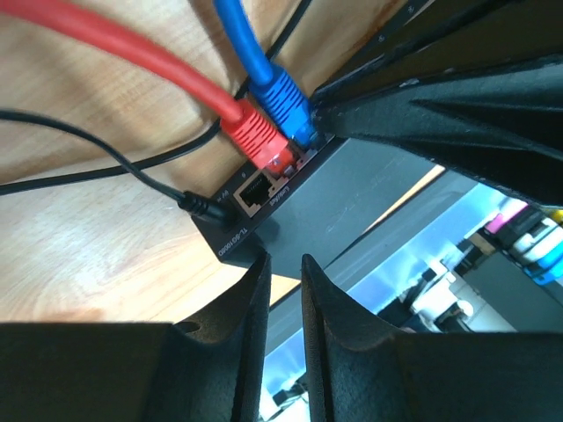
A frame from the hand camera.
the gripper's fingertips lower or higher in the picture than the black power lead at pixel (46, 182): lower
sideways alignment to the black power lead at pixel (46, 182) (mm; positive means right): -62
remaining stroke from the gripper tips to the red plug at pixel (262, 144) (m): 0.007
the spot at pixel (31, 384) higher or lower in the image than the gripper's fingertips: lower
